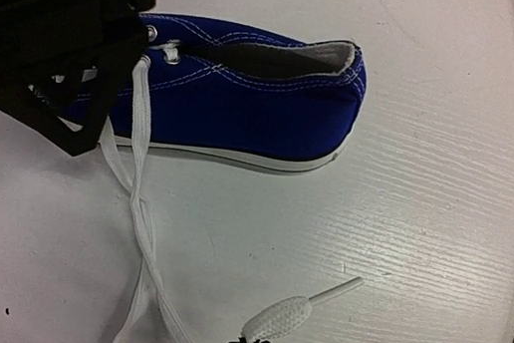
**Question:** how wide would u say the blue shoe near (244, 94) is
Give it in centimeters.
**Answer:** That'd be about 7.2 cm.

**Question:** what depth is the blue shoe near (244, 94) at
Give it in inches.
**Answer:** Estimated at 6.8 in.

